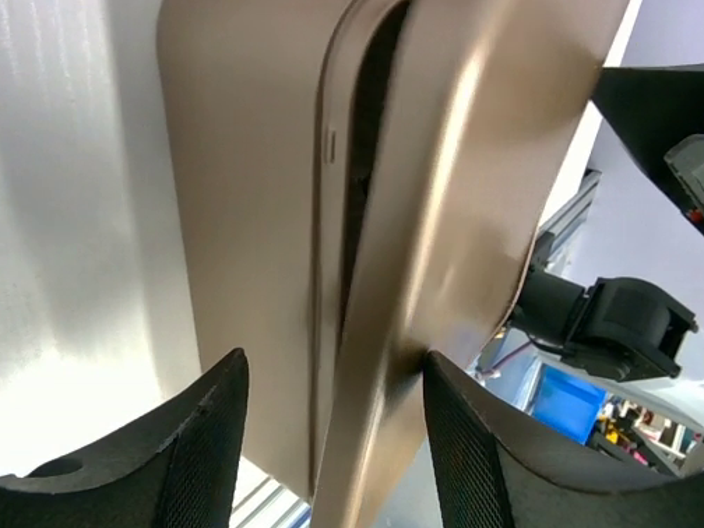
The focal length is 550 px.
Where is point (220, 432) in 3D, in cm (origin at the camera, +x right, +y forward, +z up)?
(-2.5, 10.3, -3.2)

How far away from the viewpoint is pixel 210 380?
114 mm

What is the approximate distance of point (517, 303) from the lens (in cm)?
51.1

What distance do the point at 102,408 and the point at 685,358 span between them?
459 millimetres

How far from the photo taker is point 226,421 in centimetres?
11.1

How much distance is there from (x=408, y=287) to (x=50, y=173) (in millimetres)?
85

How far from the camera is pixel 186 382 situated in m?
0.19

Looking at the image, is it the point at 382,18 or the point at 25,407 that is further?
the point at 25,407

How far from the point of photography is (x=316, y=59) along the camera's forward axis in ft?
0.37

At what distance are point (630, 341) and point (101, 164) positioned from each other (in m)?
0.44

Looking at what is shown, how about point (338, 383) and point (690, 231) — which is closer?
point (338, 383)

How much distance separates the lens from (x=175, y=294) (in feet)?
0.56

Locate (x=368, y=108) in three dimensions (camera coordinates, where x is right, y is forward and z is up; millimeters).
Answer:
(3, 115, 32)

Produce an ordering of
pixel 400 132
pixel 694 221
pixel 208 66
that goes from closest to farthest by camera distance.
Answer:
pixel 400 132 < pixel 208 66 < pixel 694 221

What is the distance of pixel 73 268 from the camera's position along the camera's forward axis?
5.44 inches

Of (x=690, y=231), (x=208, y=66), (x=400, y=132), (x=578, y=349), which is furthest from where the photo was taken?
(x=690, y=231)

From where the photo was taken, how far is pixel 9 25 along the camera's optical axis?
108mm

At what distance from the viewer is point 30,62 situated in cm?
11.4

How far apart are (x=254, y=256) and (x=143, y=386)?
63mm

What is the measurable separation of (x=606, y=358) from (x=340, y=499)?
37.7cm

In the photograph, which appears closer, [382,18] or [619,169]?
[382,18]

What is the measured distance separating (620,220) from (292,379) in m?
0.73

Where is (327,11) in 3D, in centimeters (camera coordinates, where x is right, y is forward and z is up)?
(-0.5, 11.4, 5.1)
